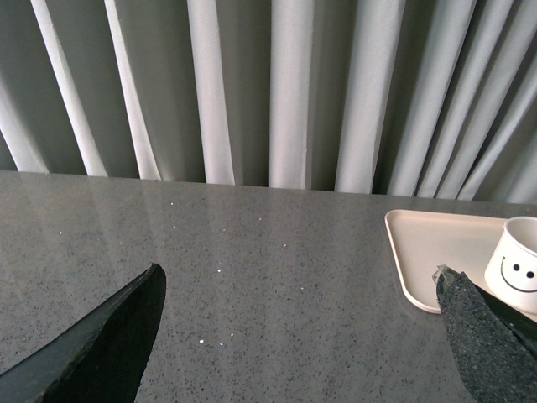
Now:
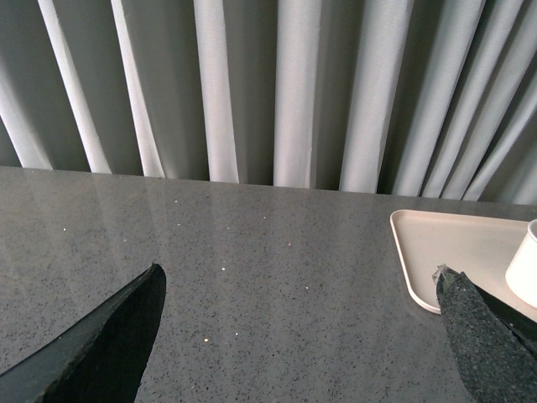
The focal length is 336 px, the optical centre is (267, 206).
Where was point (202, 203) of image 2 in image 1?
[198, 205]
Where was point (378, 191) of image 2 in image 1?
[373, 192]
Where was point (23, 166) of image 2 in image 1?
[19, 170]
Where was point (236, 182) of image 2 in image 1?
[232, 184]
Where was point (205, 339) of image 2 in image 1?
[201, 340]
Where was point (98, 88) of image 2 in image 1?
[93, 91]
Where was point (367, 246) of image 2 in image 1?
[362, 246]
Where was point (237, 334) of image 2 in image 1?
[232, 335]
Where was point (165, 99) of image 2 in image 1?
[160, 102]
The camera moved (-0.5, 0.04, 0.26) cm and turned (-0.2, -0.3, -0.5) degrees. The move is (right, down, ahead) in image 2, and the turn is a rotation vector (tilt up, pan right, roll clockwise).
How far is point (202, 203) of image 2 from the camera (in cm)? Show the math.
Match in image 1: (198, 205)
Lens distortion: small
With the camera's turn undone = (198, 205) rotated by (0.2, 0.3, 0.5) degrees = (200, 203)
Parallax in x = 200 - 202 = -2 px, too small to triangulate
Depth ~ 60.1 cm
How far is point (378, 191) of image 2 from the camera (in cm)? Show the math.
Match in image 1: (373, 192)
Lens distortion: small
With the camera's turn undone = (373, 192) rotated by (0.2, 0.3, 0.5) degrees = (375, 192)
Parallax in x = 375 - 378 = -3 px, too small to triangulate
Depth ~ 68.3 cm
